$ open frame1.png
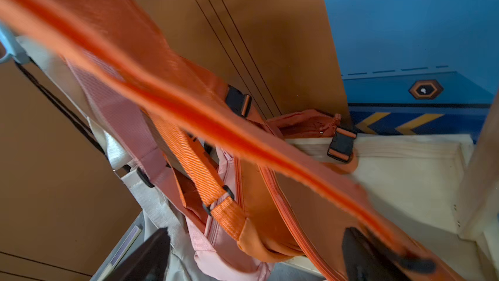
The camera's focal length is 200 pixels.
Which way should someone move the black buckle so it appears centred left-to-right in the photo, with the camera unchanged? left
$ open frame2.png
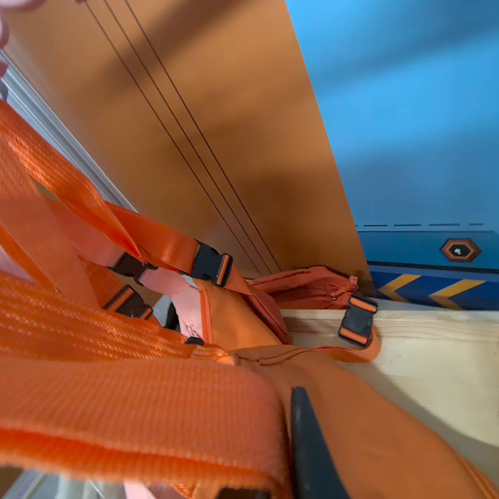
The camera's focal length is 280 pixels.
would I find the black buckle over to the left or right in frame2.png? right
